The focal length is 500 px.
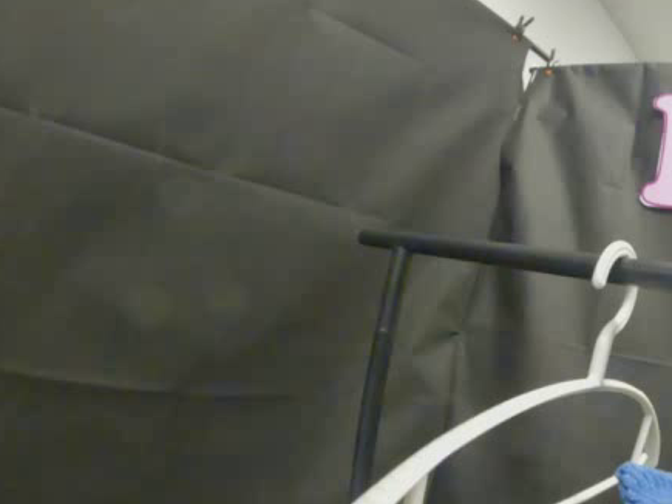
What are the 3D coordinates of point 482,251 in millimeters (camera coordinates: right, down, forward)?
(106, -1, 347)

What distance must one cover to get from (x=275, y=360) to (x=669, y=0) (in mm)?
2701

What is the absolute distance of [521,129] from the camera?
1152 millimetres

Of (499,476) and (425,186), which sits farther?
(425,186)

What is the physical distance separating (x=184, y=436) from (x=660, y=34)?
3099 mm

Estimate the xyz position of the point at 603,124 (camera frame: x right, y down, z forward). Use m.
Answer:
(0.613, -0.364, 1.021)

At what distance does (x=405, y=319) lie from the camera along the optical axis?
1.00 m

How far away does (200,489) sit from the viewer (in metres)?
0.77

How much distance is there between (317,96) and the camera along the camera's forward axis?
0.98 metres

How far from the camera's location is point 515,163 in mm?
1116

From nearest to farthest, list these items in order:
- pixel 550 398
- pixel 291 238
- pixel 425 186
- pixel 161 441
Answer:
pixel 550 398
pixel 161 441
pixel 291 238
pixel 425 186

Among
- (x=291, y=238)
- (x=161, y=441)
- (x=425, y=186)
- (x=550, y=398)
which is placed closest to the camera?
(x=550, y=398)

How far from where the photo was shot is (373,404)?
0.44 metres

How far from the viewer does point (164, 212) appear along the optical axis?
0.81m

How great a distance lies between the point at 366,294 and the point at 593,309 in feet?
1.51

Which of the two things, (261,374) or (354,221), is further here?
(354,221)

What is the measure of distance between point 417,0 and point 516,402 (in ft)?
4.04

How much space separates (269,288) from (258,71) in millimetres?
461

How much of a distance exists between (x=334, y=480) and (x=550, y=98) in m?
1.16

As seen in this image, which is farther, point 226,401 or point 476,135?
point 476,135

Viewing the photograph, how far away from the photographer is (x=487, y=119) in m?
1.17

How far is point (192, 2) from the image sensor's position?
828mm

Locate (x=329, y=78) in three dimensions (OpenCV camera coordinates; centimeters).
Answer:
(-4.2, -40.6, 99.6)
